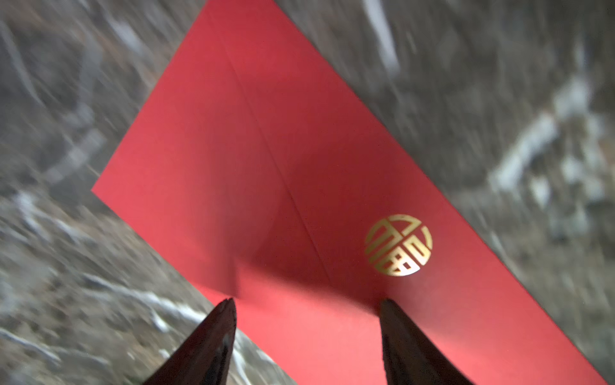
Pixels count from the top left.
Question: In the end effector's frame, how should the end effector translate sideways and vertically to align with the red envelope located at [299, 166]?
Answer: Left by 1 millimetre, up by 57 millimetres.

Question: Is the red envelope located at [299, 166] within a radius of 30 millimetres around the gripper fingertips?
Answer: No.

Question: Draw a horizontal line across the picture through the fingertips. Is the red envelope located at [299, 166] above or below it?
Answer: The red envelope located at [299, 166] appears above the fingertips in the picture.

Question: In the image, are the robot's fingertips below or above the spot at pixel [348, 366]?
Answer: In the image, the robot's fingertips are above the spot at pixel [348, 366].

